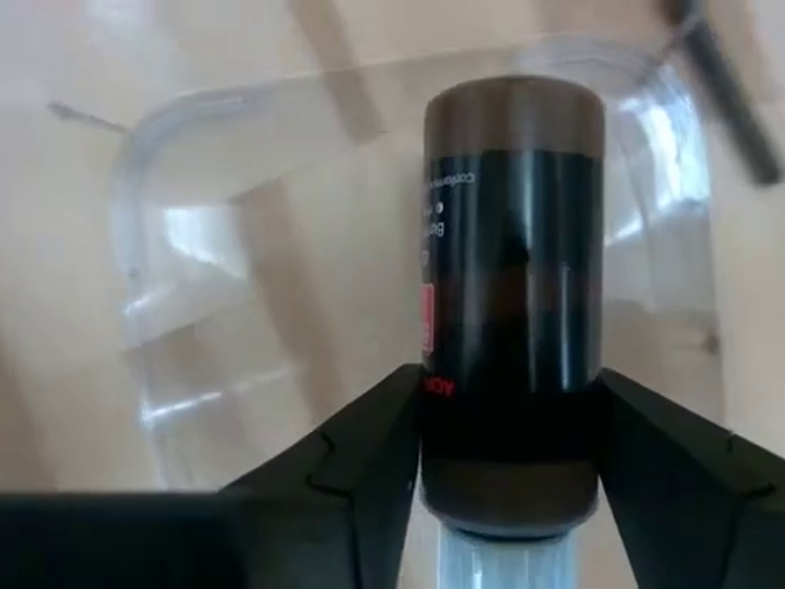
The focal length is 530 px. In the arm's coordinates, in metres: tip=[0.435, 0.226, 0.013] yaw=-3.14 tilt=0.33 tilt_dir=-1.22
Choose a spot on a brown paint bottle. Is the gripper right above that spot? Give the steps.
Brown paint bottle: pixel (509, 295)
Where the gripper would land: (508, 387)
Error right in the image ≈ 0.000 m
Error up in the image ≈ 0.020 m
Image right, in the arm's axes = (cos(yaw), sin(yaw)) = (cos(-3.14), sin(-3.14)) = (-1.000, -0.002)
Image up, in the arm's axes = (-sin(yaw), cos(yaw)) = (0.002, -1.000)
Move = error right × image right + error up × image up = 0.000 × (-1.000, -0.002) + 0.020 × (0.002, -1.000) = (0.000, -0.020) m
Goal = tip + move = (0.435, 0.226) + (0.000, -0.020) = (0.435, 0.206) m
Distance to move = √(0.000² + (-0.020)²) = 0.02000 m
Lined up (within 0.02 m)? 0.02000 ≥ 0.02, so no
